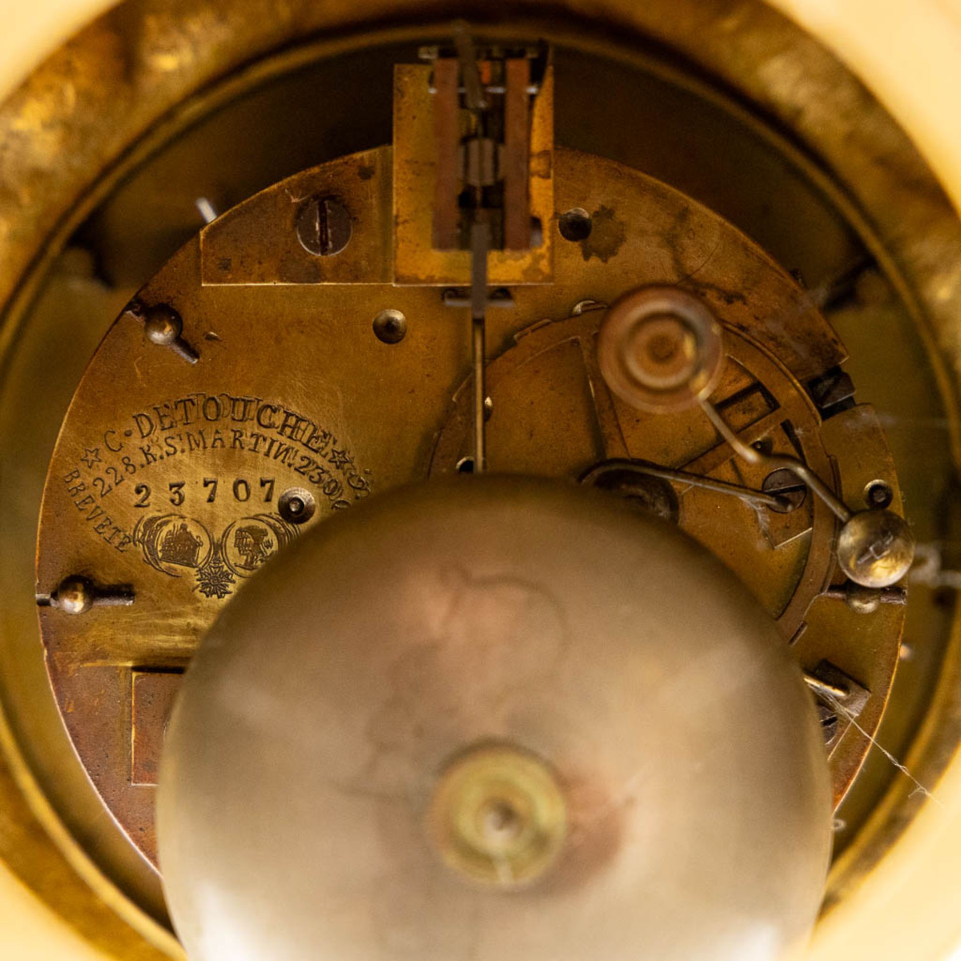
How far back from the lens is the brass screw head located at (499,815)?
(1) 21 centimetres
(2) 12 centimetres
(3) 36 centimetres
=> (2)
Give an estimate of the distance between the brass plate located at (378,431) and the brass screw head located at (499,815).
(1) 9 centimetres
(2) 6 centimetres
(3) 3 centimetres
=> (2)
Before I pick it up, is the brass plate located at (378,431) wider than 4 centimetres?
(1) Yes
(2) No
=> (1)
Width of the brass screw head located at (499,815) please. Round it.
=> 1 centimetre
